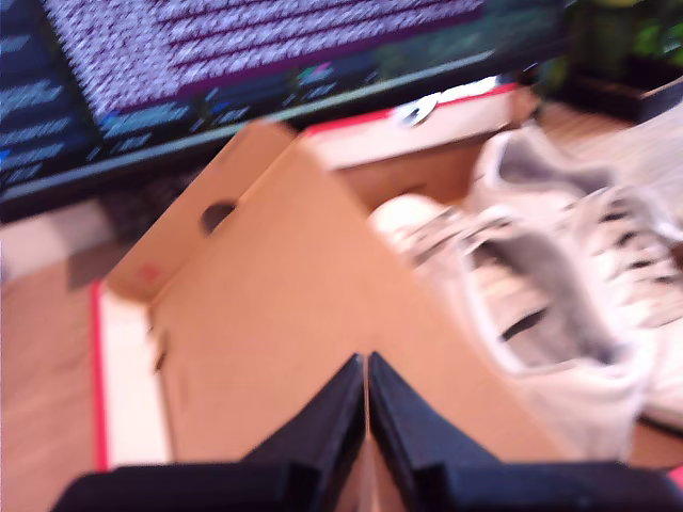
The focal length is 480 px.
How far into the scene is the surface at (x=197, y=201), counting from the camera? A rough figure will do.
It's about 15 inches away.
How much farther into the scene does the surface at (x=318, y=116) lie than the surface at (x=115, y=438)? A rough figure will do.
The surface at (x=318, y=116) is 6 inches farther back.
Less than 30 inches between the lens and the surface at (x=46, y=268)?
yes
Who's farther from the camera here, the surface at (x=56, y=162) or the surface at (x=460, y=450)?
The surface at (x=56, y=162).
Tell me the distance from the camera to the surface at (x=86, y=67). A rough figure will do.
Roughly 14 inches.
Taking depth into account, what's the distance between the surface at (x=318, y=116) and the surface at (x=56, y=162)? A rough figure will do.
Roughly 8 inches.
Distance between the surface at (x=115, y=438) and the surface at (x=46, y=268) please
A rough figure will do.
I get 12 inches.
